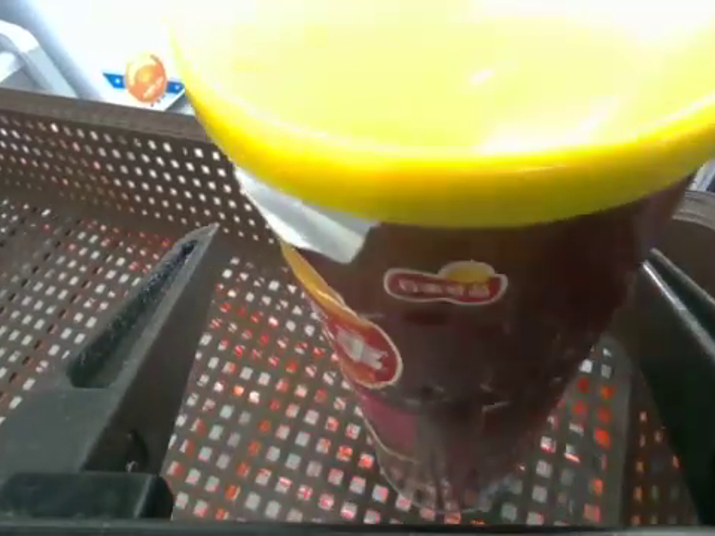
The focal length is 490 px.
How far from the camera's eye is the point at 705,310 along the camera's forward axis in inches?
3.76

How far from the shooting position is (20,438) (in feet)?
0.235

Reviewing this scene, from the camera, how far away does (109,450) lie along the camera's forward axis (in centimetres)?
7.4

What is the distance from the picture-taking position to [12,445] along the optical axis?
7.1cm

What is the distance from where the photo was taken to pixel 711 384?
85 millimetres

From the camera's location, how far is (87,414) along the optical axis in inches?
2.98
